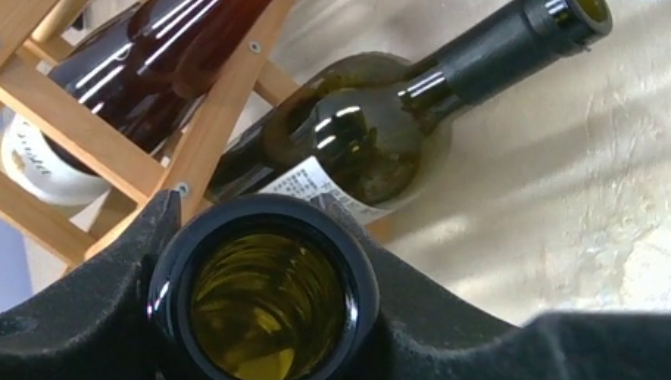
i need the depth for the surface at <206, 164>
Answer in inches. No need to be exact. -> 12 in.
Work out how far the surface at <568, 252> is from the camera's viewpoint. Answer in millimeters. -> 347 mm.
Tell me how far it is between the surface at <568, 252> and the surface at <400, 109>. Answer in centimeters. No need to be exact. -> 13 cm.
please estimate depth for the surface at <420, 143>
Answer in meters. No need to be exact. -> 0.28 m.
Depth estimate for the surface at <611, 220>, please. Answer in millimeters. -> 332 mm.
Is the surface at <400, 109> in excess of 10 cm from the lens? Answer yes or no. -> Yes.
